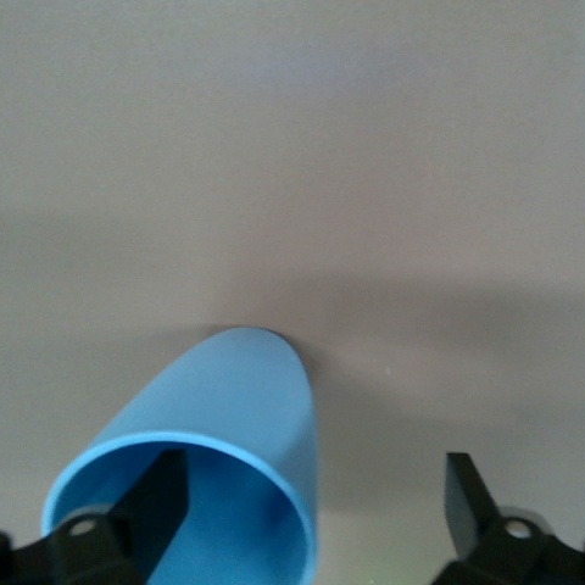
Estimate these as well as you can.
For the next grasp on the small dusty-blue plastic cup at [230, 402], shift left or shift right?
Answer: left
